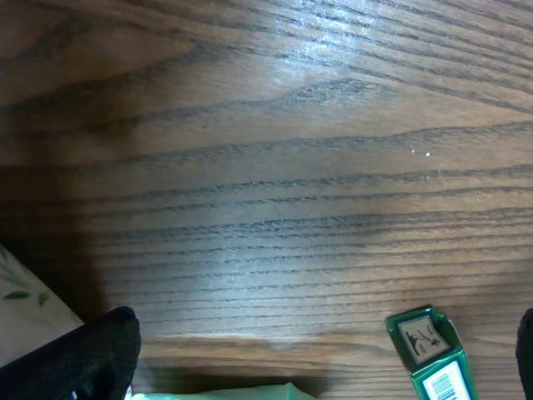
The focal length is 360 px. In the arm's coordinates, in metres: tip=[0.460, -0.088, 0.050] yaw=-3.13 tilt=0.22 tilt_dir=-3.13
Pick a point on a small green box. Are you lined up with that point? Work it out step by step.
Small green box: pixel (421, 328)
Going straight down, the gripper lands at: (290, 225)
Gap right in the picture: about 0.060 m
Gap up in the picture: about -0.059 m
Picture right, in the arm's axes = (cos(yaw), sin(yaw)) = (cos(-3.13), sin(-3.13)) = (-1.000, -0.012)
Picture up, in the arm's axes = (-sin(yaw), cos(yaw)) = (0.012, -1.000)
Move = gap right * picture right + gap up * picture up = 0.060 * (-1.000, -0.012) + (-0.059) * (0.012, -1.000) = (-0.061, 0.058) m
Target = tip + move = (0.460, -0.088) + (-0.061, 0.058) = (0.399, -0.030) m
Distance to move = sqrt((-0.061)^2 + 0.058^2) = 0.084 m
Lined up (within 0.02 m)? 0.084 >= 0.02, so no
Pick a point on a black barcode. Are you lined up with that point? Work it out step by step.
Black barcode: pixel (440, 383)
Going straight down, the gripper lands at: (290, 225)
Gap right in the picture: about 0.061 m
Gap up in the picture: about -0.072 m
Picture right, in the arm's axes = (cos(yaw), sin(yaw)) = (cos(-3.13), sin(-3.13)) = (-1.000, -0.012)
Picture up, in the arm's axes = (-sin(yaw), cos(yaw)) = (0.012, -1.000)
Move = gap right * picture right + gap up * picture up = 0.061 * (-1.000, -0.012) + (-0.072) * (0.012, -1.000) = (-0.062, 0.071) m
Target = tip + move = (0.460, -0.088) + (-0.062, 0.071) = (0.398, -0.017) m
Distance to move = sqrt((-0.062)^2 + 0.071^2) = 0.094 m
Lined up (within 0.02 m)? 0.094 >= 0.02, so no
